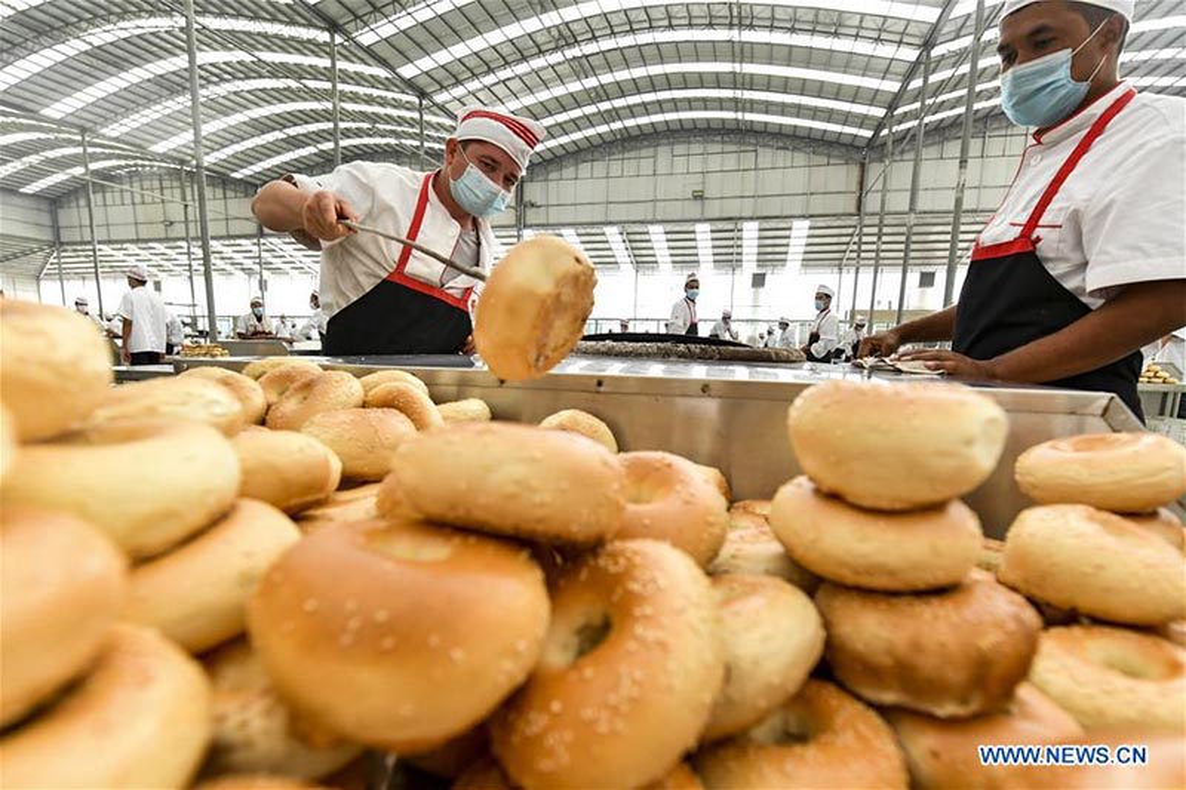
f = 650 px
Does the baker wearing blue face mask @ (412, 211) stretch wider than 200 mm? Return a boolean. true
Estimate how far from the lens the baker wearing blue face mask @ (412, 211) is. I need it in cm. 153.4 cm
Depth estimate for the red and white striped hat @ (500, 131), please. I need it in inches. 57.8 in
